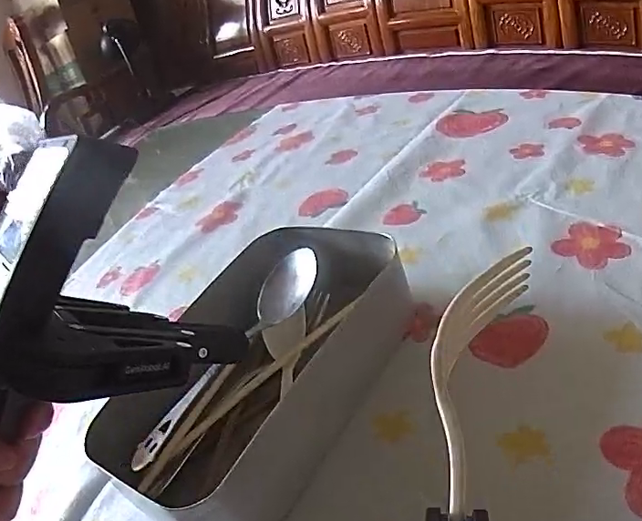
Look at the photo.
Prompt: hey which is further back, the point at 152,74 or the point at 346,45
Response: the point at 152,74

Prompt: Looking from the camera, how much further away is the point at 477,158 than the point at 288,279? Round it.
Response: 0.14 m

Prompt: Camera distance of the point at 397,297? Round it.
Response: 0.34 m

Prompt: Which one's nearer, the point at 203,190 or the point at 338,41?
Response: the point at 203,190

